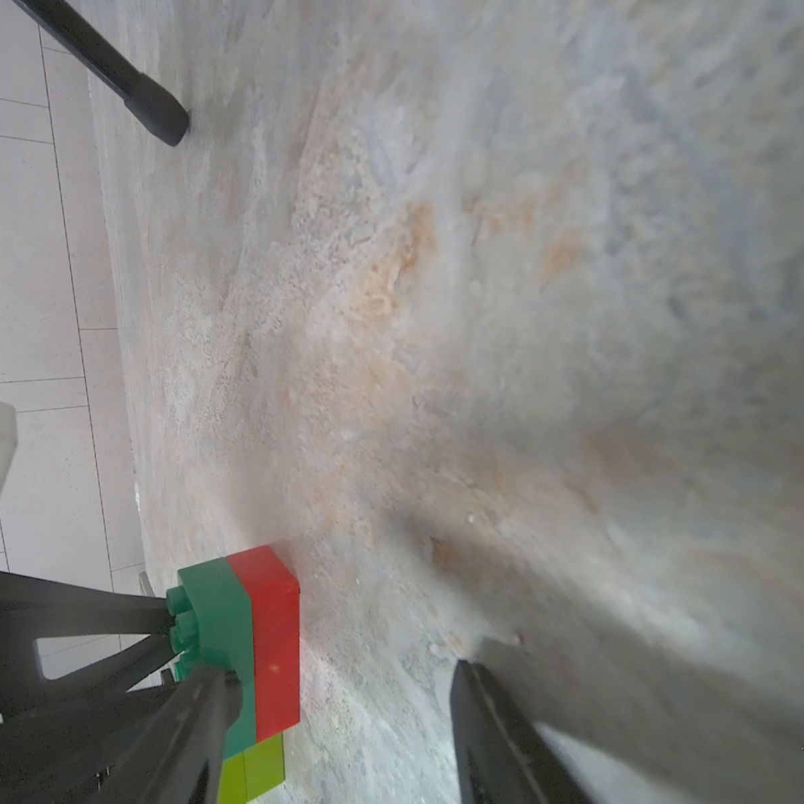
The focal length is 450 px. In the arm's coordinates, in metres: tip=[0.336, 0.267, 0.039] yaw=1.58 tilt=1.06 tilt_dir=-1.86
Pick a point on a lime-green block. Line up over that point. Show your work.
Lime-green block: pixel (269, 758)
Spot straight below the gripper: (429, 642)
Offset right in the picture ≈ -0.095 m
Offset up in the picture ≈ -0.114 m
Picture right, in the arm's axes = (cos(yaw), sin(yaw)) = (cos(1.58), sin(1.58)) = (-0.009, 1.000)
Picture up, in the arm's axes = (-sin(yaw), cos(yaw)) = (-1.000, -0.009)
Move = offset right · picture right + offset up · picture up = -0.095 · (-0.009, 1.000) + (-0.114) · (-1.000, -0.009) = (0.115, -0.094) m
Target = tip + move = (0.336, 0.267) + (0.115, -0.094) = (0.451, 0.173) m
Length of the move = √(0.115² + (-0.094)²) = 0.149 m
Already lined up (within 0.02 m)? 0.149 ≥ 0.02, so no
